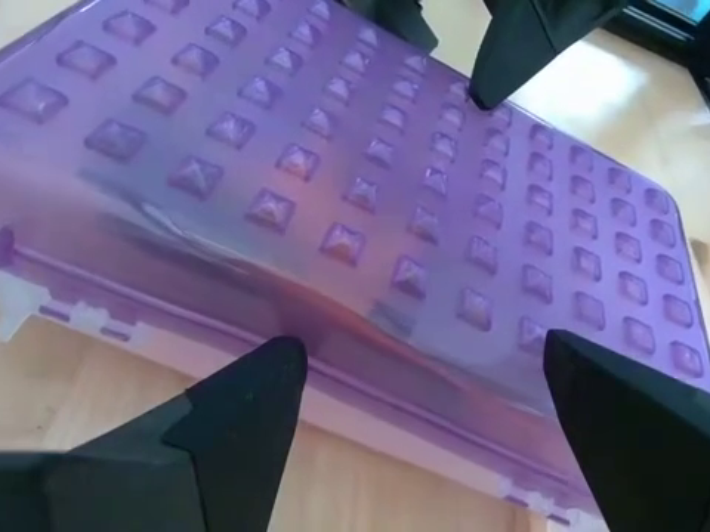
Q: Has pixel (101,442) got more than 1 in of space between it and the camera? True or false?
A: true
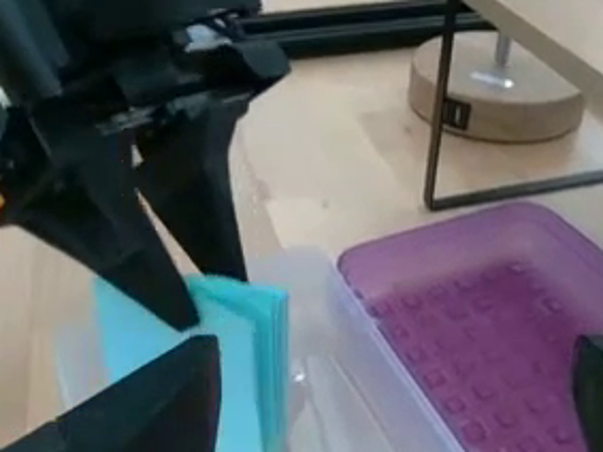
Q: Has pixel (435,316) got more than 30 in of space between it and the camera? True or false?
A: false
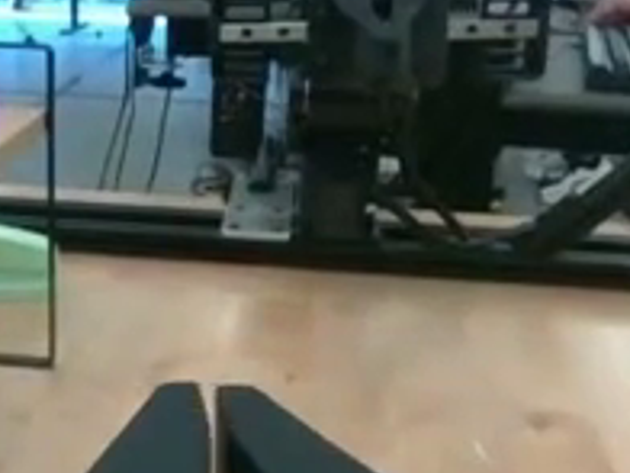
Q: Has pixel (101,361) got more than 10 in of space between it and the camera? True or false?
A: true
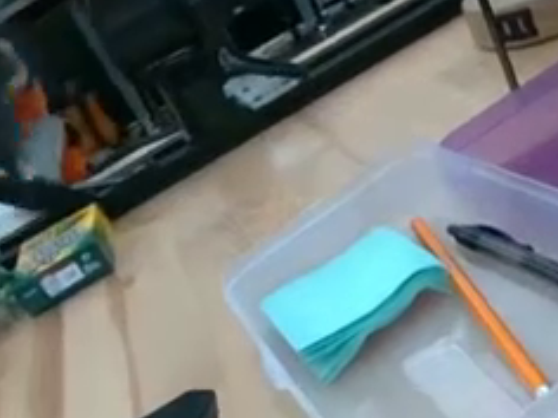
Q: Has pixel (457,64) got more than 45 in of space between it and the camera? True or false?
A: false
